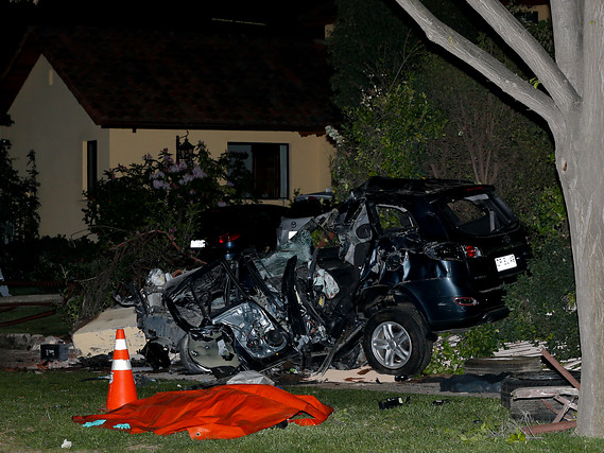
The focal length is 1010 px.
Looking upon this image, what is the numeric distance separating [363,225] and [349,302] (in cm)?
86

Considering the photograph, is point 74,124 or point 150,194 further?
point 74,124

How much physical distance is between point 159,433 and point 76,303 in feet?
24.6

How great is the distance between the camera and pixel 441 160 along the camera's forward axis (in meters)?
14.4

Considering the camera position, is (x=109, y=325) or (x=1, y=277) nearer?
(x=109, y=325)

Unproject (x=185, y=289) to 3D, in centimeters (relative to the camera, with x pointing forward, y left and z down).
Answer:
(1118, 129, 69)

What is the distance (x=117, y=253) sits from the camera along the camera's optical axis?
1428 cm

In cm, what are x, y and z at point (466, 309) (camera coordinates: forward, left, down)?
(1020, -166, 83)

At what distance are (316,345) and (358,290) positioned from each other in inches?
28.6

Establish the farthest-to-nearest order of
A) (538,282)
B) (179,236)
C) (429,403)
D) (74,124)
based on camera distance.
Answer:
(74,124), (179,236), (538,282), (429,403)

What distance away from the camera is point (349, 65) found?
20.9 m

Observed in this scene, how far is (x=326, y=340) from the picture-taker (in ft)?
35.0

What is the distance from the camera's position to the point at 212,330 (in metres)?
10.7

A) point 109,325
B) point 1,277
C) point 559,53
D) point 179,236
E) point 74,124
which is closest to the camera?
point 559,53

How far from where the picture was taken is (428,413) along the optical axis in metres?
8.24

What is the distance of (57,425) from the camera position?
8.01m

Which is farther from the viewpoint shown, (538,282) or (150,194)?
(150,194)

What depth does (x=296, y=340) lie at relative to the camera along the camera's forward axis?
10547 mm

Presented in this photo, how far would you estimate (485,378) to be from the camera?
9649mm

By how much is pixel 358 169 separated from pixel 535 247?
11.0 ft

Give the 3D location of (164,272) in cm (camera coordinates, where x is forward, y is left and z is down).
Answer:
(1344, 183, 61)

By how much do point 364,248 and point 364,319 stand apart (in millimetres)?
774

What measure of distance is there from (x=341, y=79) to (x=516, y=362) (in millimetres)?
12420
